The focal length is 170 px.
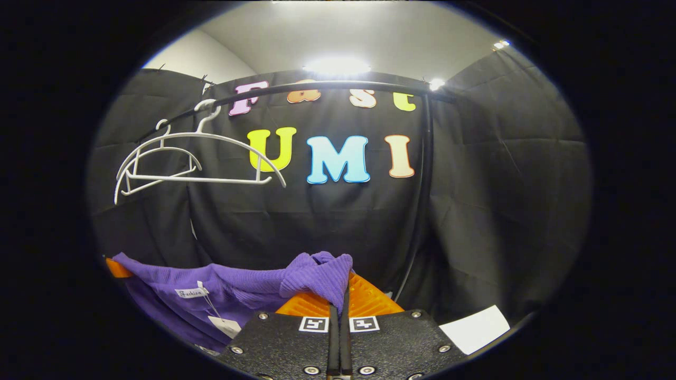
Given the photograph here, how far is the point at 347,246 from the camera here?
0.93 metres

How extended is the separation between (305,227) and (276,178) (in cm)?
34.9

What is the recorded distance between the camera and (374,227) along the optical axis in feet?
3.10

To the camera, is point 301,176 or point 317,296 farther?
point 301,176

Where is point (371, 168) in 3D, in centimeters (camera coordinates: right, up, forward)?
(18.1, 16.6, 92.3)

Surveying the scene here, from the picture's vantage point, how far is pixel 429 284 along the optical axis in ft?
2.73

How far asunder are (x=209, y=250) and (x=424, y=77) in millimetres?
2213

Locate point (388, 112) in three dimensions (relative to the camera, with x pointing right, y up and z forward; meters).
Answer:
(0.314, 0.593, 0.928)

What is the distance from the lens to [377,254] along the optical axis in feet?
3.19

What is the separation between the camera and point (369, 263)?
966 mm

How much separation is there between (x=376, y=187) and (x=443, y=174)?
0.43 m

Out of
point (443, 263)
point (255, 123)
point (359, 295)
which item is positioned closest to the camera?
point (359, 295)

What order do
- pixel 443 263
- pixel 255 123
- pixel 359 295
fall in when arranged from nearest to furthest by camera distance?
pixel 359 295
pixel 443 263
pixel 255 123

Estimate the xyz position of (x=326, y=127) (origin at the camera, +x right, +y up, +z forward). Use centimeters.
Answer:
(-7.4, 44.4, 92.8)

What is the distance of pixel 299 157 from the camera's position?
0.92 m

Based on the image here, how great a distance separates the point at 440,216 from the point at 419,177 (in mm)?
302

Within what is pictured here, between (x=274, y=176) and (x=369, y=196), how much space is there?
0.55m

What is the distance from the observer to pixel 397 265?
3.380ft

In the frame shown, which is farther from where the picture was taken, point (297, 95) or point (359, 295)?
point (297, 95)

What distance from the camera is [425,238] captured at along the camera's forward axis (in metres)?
1.00

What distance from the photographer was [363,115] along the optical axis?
92.0 cm

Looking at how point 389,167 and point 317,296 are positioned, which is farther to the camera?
point 389,167

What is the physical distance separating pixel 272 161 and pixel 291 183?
210mm
